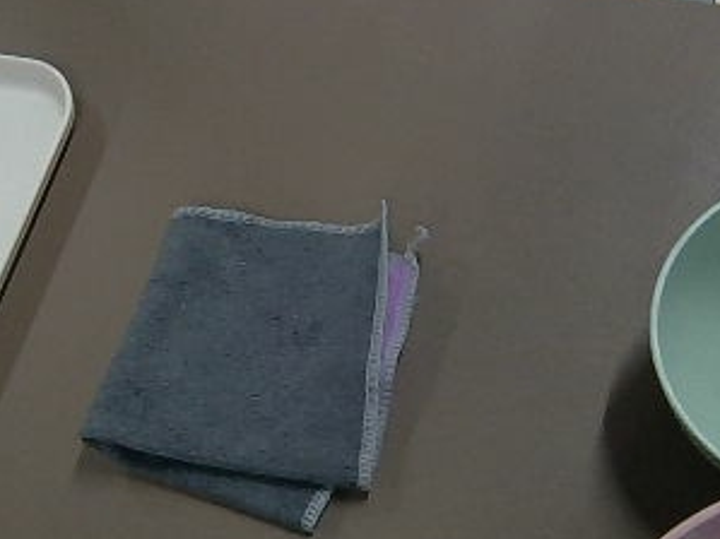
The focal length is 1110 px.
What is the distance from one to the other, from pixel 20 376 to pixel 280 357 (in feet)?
0.41

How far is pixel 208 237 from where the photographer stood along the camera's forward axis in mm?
518

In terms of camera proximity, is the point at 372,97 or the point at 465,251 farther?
the point at 372,97

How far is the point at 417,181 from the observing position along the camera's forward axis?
0.53m

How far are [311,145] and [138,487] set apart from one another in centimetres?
18.4

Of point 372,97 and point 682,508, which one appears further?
point 372,97

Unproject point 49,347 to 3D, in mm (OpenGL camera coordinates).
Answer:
(-145, -37, -516)

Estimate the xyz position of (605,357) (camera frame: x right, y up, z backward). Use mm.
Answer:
(104, -37, -472)

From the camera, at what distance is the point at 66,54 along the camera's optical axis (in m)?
0.60

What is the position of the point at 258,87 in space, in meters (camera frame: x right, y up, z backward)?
(-0.051, 0.091, -0.566)

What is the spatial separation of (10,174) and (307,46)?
16.3 centimetres

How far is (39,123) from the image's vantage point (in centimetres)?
57.7

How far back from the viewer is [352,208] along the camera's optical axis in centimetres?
52.5

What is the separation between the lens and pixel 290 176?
0.54 meters

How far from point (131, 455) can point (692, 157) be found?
28.4 centimetres

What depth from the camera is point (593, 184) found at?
0.51 metres

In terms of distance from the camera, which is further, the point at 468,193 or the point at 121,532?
the point at 468,193

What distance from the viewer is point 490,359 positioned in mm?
479

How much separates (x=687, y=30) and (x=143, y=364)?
0.30m

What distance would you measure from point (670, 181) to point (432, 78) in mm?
126

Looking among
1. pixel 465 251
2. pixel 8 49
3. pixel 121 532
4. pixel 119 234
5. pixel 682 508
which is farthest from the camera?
pixel 8 49

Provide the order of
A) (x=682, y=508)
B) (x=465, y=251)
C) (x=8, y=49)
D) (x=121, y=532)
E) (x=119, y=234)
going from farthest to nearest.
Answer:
(x=8, y=49) > (x=119, y=234) > (x=465, y=251) > (x=121, y=532) > (x=682, y=508)

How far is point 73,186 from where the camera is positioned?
557 millimetres
